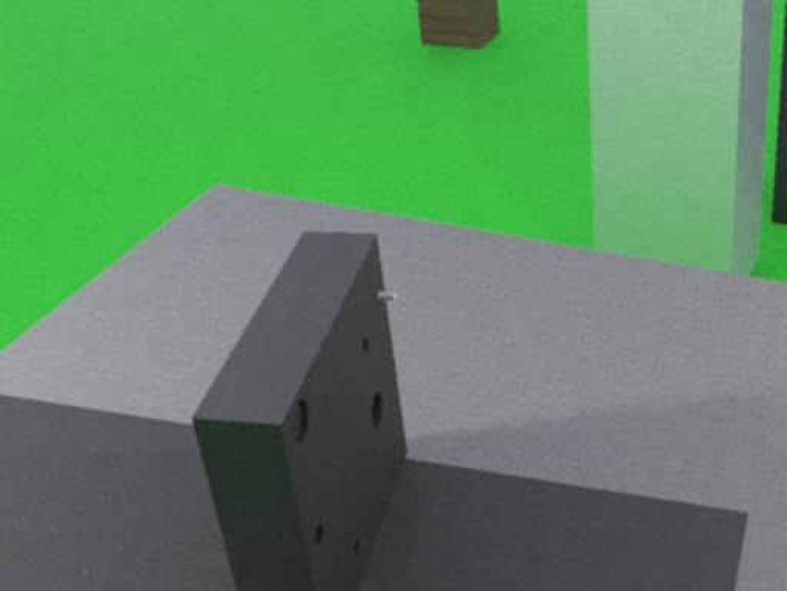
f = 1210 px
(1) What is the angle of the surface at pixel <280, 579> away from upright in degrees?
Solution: 0
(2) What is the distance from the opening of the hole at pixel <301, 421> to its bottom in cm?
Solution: 0.4
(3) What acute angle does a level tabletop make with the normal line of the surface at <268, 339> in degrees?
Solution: 90
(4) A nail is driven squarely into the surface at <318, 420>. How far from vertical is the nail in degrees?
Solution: 90
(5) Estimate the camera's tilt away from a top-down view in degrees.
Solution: 57
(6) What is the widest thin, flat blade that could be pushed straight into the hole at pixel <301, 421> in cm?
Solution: 2.5
